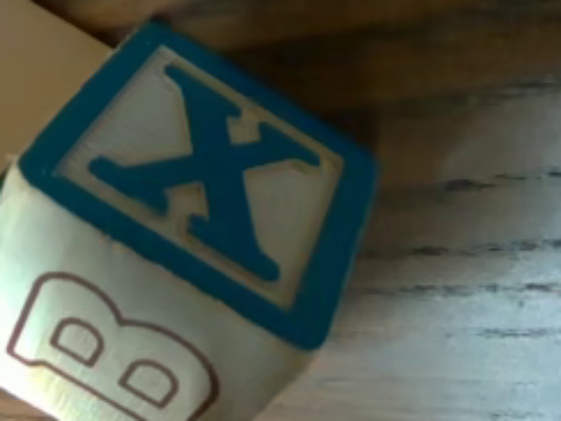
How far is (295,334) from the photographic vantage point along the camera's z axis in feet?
0.213

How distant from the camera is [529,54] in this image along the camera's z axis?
0.236 feet

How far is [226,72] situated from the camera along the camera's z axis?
0.262ft

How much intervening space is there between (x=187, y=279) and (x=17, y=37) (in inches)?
1.37

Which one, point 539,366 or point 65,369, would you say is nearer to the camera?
point 65,369

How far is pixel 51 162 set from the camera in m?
0.065

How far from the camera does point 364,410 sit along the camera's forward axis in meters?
0.111

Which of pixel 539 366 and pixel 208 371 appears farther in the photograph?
pixel 539 366

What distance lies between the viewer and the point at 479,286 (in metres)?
0.091

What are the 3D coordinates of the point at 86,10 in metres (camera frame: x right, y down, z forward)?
(-0.022, -0.022, 0.082)

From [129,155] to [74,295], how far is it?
14 millimetres

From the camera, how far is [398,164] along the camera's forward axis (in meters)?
0.083

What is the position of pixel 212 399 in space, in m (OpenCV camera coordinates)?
(-0.006, 0.018, 0.070)

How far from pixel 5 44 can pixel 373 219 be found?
0.045 metres

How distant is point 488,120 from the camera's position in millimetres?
77

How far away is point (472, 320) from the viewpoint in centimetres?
9.5

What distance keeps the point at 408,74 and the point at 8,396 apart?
10.3 centimetres

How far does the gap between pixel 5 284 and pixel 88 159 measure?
0.014 metres

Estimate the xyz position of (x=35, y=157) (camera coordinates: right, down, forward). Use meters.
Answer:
(-0.022, -0.005, 0.065)
